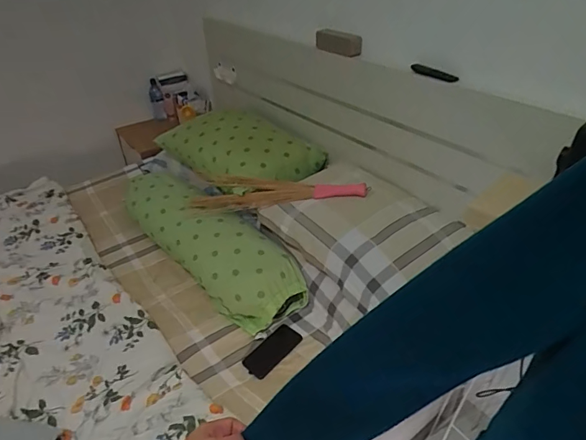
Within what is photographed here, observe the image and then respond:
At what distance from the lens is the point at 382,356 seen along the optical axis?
0.46 meters

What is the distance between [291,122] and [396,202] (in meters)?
0.56

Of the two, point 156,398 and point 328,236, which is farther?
point 328,236

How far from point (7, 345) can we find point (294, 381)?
96.9cm

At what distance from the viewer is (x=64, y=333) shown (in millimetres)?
1127

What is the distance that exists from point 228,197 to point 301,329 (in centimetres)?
51.5

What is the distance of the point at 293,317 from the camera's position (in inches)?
46.88

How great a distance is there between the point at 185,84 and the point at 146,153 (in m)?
0.48

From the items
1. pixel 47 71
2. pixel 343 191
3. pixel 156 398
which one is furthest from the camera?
pixel 343 191

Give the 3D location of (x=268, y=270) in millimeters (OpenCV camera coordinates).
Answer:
(-69, 145, 1168)

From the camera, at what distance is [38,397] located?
97.6 centimetres

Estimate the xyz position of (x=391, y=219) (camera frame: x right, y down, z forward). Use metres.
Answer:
(0.271, -0.001, 1.121)

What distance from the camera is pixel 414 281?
435mm

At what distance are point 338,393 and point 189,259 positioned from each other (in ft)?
2.96

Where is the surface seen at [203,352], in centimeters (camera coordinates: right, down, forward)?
(-24.1, 35.5, 109.7)

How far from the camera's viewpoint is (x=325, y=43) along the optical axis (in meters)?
1.28

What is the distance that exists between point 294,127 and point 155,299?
0.77 meters

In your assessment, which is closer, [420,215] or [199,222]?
[420,215]

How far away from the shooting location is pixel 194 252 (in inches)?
50.30

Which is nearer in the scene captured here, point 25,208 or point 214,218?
point 214,218

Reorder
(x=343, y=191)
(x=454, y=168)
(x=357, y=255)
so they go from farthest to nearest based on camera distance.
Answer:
(x=454, y=168) → (x=343, y=191) → (x=357, y=255)

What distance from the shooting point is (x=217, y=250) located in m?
1.24

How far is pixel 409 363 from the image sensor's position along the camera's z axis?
45.1 cm
